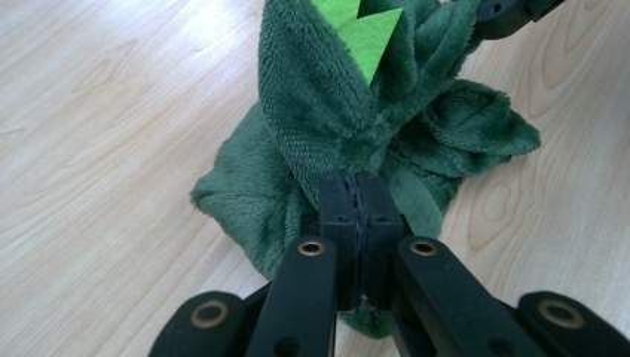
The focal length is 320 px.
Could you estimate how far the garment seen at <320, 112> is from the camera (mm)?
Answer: 100 millimetres
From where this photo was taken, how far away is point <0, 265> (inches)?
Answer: 6.9 inches
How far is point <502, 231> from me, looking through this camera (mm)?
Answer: 169 millimetres
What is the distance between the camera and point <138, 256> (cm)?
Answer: 17.4 centimetres
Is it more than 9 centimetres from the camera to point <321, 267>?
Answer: no
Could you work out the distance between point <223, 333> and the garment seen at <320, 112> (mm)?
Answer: 68 millimetres
